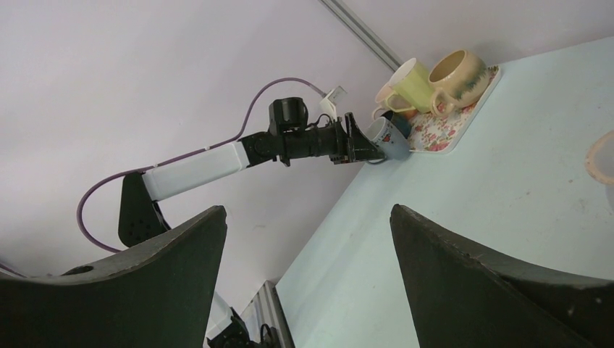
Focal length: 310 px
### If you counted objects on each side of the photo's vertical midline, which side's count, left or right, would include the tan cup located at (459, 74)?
right

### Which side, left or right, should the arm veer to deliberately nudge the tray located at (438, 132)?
right

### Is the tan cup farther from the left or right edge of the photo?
left

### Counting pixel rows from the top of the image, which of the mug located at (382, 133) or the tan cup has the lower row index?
the tan cup

